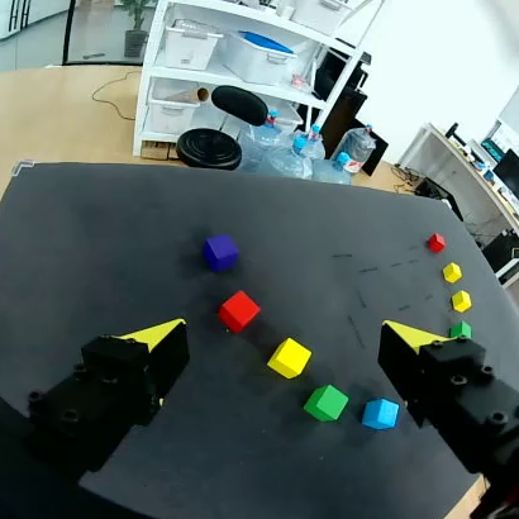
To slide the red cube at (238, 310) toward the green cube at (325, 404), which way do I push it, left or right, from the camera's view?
right
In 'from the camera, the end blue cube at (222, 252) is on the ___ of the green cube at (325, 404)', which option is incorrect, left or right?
right
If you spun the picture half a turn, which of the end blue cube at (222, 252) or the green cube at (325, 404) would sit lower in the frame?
the end blue cube
